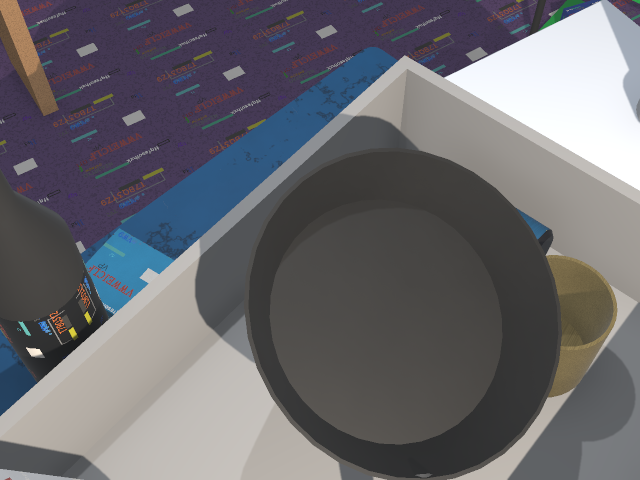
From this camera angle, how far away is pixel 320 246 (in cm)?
63.4

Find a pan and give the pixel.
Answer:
(402, 315)

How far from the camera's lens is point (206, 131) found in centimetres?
197.1

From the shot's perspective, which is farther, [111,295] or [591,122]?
[591,122]

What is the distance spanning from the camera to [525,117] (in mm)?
899

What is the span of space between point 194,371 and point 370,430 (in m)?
0.19

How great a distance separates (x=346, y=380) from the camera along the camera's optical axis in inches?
24.07

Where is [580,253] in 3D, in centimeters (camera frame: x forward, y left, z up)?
(77.8, -24.0, -1.2)

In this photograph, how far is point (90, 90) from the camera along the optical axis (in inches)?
80.51

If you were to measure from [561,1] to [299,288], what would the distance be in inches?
72.47

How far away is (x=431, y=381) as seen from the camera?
2.066 feet

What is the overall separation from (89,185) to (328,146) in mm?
1265

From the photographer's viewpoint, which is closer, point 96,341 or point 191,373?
point 96,341

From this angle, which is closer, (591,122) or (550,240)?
(550,240)

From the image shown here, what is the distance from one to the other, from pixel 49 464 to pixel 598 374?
46.0cm

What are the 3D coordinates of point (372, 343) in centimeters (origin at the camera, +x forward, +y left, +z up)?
(62.5, -3.9, -7.6)

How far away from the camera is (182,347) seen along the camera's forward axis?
2.383 ft

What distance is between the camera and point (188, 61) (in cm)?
209.8
